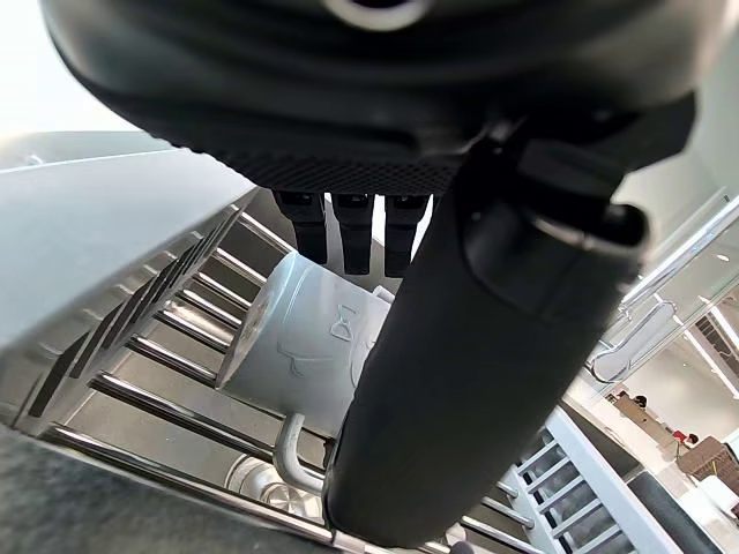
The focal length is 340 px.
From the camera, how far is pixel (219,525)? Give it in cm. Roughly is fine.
around 10 centimetres
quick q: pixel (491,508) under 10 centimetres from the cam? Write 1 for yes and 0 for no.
0
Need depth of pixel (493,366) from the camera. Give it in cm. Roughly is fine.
around 5 centimetres
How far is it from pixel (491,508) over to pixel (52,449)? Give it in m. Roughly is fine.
around 0.29 metres
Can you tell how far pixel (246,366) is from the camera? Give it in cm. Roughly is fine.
around 13 centimetres
